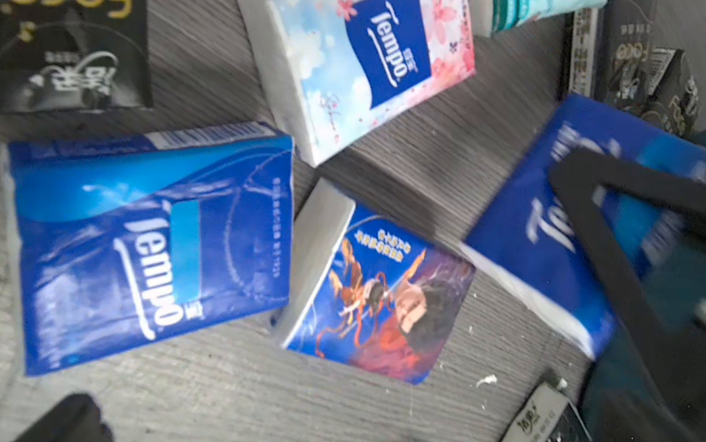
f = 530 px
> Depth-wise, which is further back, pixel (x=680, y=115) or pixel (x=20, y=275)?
Pixel (x=680, y=115).
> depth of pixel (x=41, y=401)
Approximately 16.5 centimeters.
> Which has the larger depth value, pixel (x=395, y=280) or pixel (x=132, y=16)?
Pixel (x=395, y=280).
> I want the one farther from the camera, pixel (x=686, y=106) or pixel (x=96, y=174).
Pixel (x=686, y=106).
